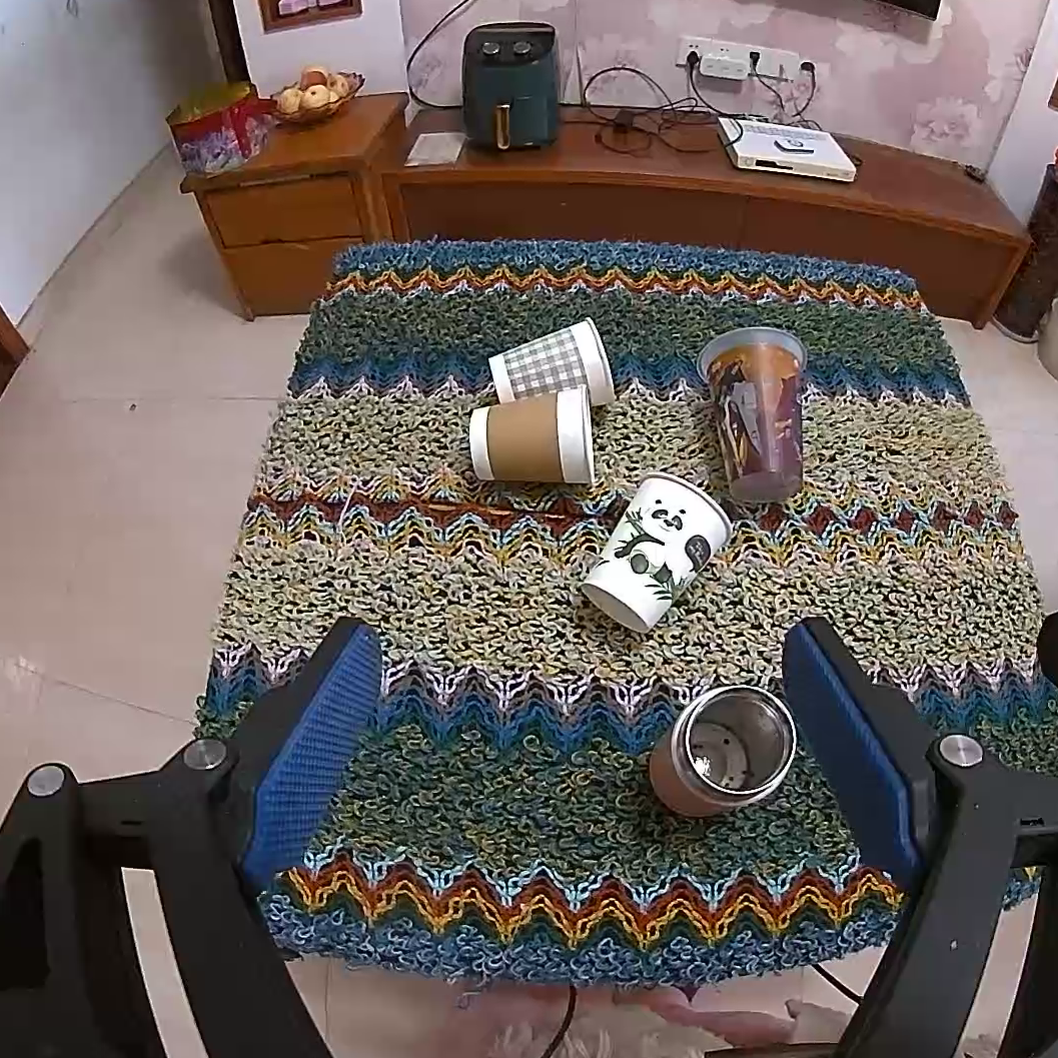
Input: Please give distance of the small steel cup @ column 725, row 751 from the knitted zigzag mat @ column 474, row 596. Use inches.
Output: ~7.5 inches.
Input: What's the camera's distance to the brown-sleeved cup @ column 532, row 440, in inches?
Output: ~16.1 inches.
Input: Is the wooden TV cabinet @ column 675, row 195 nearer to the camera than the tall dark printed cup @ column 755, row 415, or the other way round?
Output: The tall dark printed cup.
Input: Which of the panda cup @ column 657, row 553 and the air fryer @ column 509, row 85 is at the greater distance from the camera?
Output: The air fryer.
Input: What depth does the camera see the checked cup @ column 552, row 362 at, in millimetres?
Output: ~443 millimetres.
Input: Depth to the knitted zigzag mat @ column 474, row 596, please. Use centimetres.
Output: ~40.3 centimetres.
